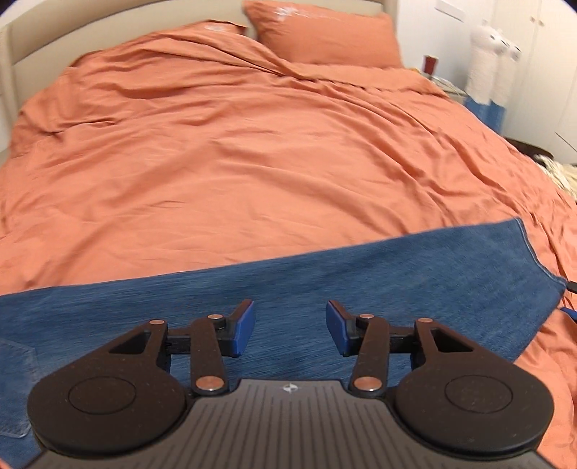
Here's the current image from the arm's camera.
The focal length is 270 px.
(1) Find the depth of the orange bed at pixel (252, 162). No need to be exact.
Solution: 41 cm.
(2) Range to the surface at (267, 232)? No need to be exact.
Solution: 33 cm.
(3) please estimate depth for the jeans at pixel (324, 288)
No need to be exact.
Solution: 28 cm.
(4) Camera-to-surface at (406, 194) range? No need to be exact.
Solution: 37 cm.
(5) the surface at (233, 116) or the surface at (295, 226) nearer to camera
Solution: The surface at (295, 226).
